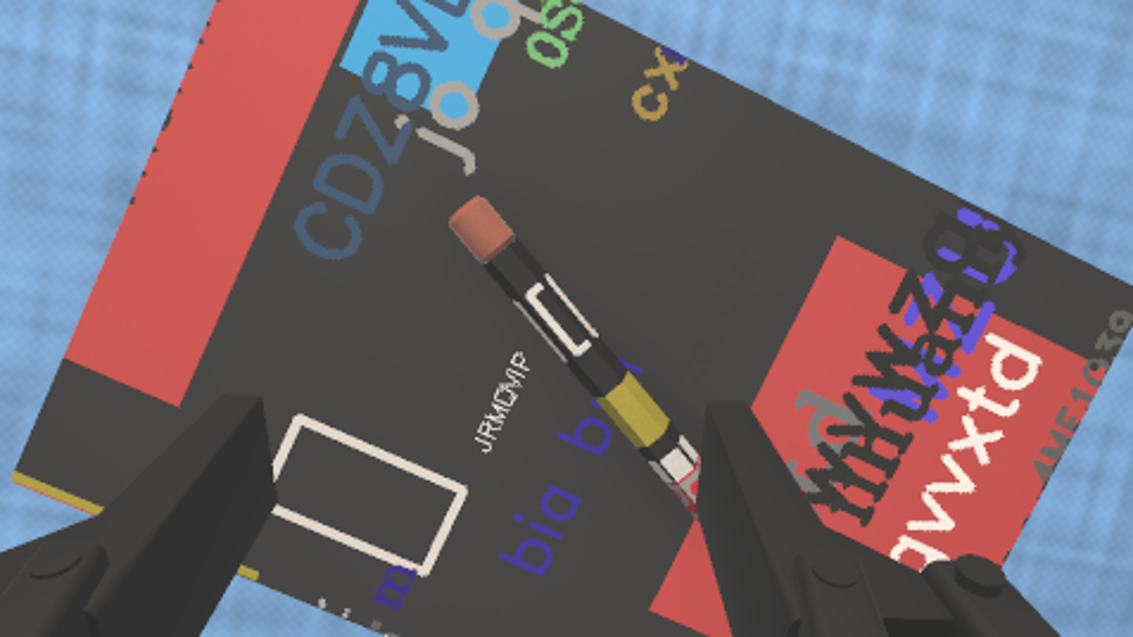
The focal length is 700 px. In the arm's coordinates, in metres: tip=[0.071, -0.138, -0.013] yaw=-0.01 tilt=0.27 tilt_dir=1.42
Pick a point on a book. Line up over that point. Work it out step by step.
Book: pixel (464, 400)
Where the gripper would land: (494, 405)
Error right in the picture ~ -0.007 m
Error up in the picture ~ 0.001 m
Picture right, in the arm's axes = (cos(yaw), sin(yaw)) = (cos(-0.01), sin(-0.01)) = (1.000, -0.010)
Picture up, in the arm's axes = (-sin(yaw), cos(yaw)) = (0.010, 1.000)
Move = error right * picture right + error up * picture up = -0.007 * (1.000, -0.010) + 0.001 * (0.010, 1.000) = (-0.007, 0.001) m
Target = tip + move = (0.071, -0.138) + (-0.007, 0.001) = (0.064, -0.137) m
Distance to move = sqrt((-0.007)**2 + 0.001**2) = 0.007 m
Lined up to begin with (within 0.02 m)? 0.007 < 0.02, so yes
